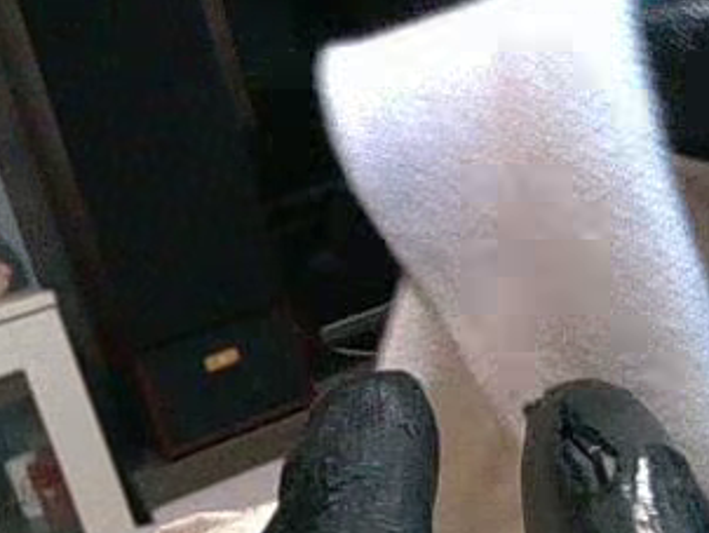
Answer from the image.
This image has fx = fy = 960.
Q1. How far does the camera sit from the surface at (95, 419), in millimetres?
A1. about 1272 mm

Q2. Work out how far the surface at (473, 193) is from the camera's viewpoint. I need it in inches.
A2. about 4.1 in

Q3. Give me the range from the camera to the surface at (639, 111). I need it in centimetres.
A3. about 9.4 cm

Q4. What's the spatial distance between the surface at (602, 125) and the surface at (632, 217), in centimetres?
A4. about 1.0 cm

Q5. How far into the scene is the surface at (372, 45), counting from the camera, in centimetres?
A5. about 11.8 cm

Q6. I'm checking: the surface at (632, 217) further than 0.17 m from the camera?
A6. nope

